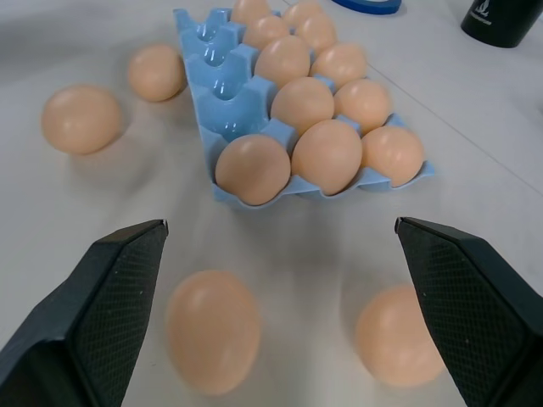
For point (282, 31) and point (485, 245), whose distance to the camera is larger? point (282, 31)
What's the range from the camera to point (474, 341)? 67 mm
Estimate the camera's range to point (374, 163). 208 mm
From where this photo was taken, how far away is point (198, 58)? 263 mm
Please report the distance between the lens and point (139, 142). 240 mm
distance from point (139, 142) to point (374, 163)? 162 mm
